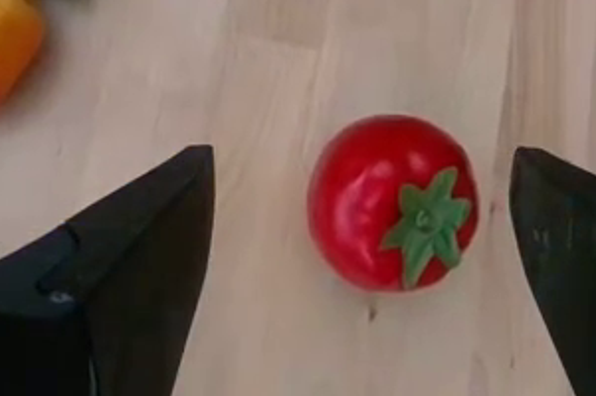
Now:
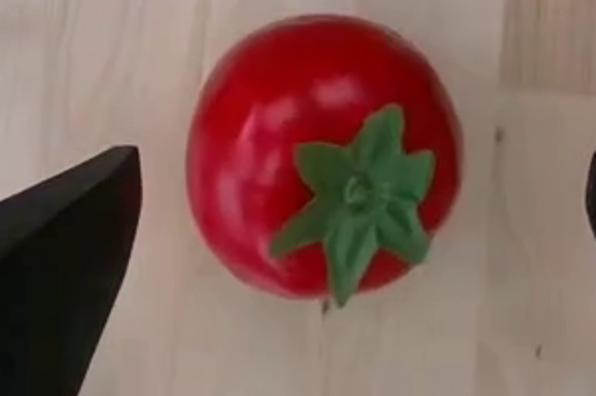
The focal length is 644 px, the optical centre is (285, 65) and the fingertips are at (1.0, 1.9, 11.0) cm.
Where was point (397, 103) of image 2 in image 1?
[454, 166]
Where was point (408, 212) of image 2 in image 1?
[451, 235]
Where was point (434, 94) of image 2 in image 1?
[468, 167]
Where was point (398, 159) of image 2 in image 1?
[448, 202]
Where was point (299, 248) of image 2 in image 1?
[389, 249]
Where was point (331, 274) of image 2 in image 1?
[405, 268]
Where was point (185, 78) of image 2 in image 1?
[293, 145]
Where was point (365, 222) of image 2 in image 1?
[427, 238]
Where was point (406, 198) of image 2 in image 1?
[451, 227]
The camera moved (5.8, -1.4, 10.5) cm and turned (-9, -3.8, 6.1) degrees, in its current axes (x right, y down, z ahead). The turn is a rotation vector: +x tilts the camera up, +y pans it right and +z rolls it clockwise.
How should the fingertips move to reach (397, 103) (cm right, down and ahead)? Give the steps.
Same point in image 1: (454, 166)
Lens distortion: small
Without the rotation = (454, 166) rotated by (9, 3.8, -6.1) degrees = (503, 44)
Shift in x = 503 − 397 = 106 px
Pixels from centre = 503 − 285 = 218 px
Depth = (focal length × move right − pixels from centre × move ahead) / shift = (644 × 5.8 − 218 × 10.5) / 106 = (3735.2 − 2289) / 106 = 1446.2 / 106 = 13.6 cm
Right of the camera = (x − centre x) × depth / focal length = (397 − 285) × 13.6 / 644 = 2.4 cm
Down from the camera = (y − centre y) × depth / focal length = (103 − 65) × 13.6 / 644 = 0.8 cm
Offset = (right, down, depth) − fingertips = (2.4, 0.8, 13.6) − (1.0, 1.9, 11.0) = (1.4, -1.1, 2.6) cm
Would the fingertips close on that exact spot? no
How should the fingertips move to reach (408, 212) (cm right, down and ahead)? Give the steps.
Same point in image 1: (451, 235)
Lens distortion: small
Without the rotation = (451, 235) rotated by (9, 3.8, -6.1) degrees = (504, 112)
Shift in y = 112 − 212 = -100 px
Pixels from centre = 112 − 65 = 47 px
Depth = (focal length × move down − pixels from centre × move ahead) / shift = (644 × (-1.4) − 47 × 10.5) / (-100) = (-901.6 − 493.5) / (-100) = -1395.1 / (-100) = 14.0 cm
Right of the camera = (x − centre x) × depth / focal length = (408 − 285) × 14.0 / 644 = 2.7 cm
Down from the camera = (y − centre y) × depth / focal length = (212 − 65) × 14.0 / 644 = 3.2 cm
Offset = (right, down, depth) − fingertips = (2.7, 3.2, 14.0) − (1.0, 1.9, 11.0) = (1.7, 1.3, 3.0) cm
Would the fingertips close on that exact spot? no
